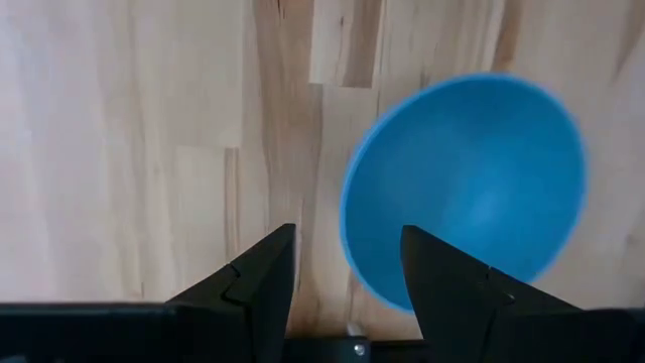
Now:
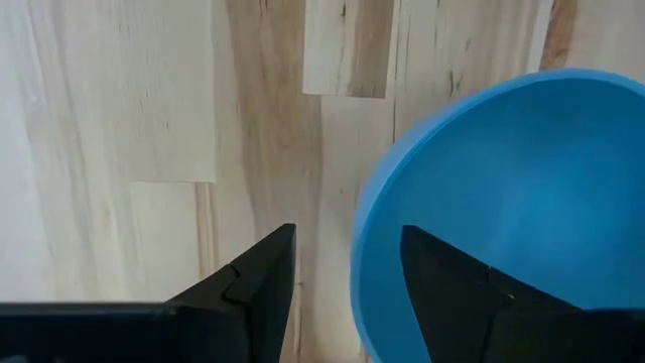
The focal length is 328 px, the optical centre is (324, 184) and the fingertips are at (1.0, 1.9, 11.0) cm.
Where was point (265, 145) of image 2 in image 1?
[279, 121]
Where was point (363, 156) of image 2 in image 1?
[353, 133]
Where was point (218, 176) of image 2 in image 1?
[242, 144]
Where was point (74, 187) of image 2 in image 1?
[134, 149]
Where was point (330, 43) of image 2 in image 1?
[331, 44]
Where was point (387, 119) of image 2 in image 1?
[372, 105]
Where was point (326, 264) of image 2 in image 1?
[321, 218]
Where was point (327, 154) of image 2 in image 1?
[325, 130]
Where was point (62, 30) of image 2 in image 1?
[133, 26]
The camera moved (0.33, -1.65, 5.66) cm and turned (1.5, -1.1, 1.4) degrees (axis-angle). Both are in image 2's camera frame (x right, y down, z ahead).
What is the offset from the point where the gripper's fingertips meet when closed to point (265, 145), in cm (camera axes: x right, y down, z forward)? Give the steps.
Match in image 1: (279, 121)
Lens distortion: small
Corrected for the turn = (279, 121) rotated by (-1.5, 1.1, -1.4) degrees = (284, 131)
Parallax in x = 284 − 265 = 19 px
Pixels from centre = 284 − 324 = -40 px
Depth = (focal length × move right − pixels from centre × move ahead) / parallax = (328 × 0.33 − (-40) × 5.66) / 19 = (108.24 − (-226.4)) / 19 = 334.64 / 19 = 17.6 cm
Right of the camera = (x − centre x) × depth / focal length = (265 − 324) × 17.6 / 328 = -3.2 cm
Down from the camera = (y − centre y) × depth / focal length = (145 − 184) × 17.6 / 328 = -2.1 cm
Offset = (right, down, depth) − fingertips = (-3.2, -2.1, 17.6) − (1.0, 1.9, 11.0) = (-4.2, -4.0, 6.6) cm
Between the fingers? no
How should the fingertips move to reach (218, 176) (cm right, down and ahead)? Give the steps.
Match in image 1: (242, 144)
Lens distortion: small
Corrected for the turn = (242, 144) rotated by (-1.5, 1.1, -1.4) degrees = (248, 155)
Parallax in x = 248 − 218 = 30 px
Pixels from centre = 248 − 324 = -76 px
Depth = (focal length × move right − pixels from centre × move ahead) / parallax = (328 × 0.33 − (-76) × 5.66) / 30 = (108.24 − (-430.16)) / 30 = 538.4 / 30 = 17.9 cm
Right of the camera = (x − centre x) × depth / focal length = (218 − 324) × 17.9 / 328 = -5.8 cm
Down from the camera = (y − centre y) × depth / focal length = (176 − 184) × 17.9 / 328 = -0.4 cm
Offset = (right, down, depth) − fingertips = (-5.8, -0.4, 17.9) − (1.0, 1.9, 11.0) = (-6.8, -2.3, 6.9) cm
Between the fingers? no
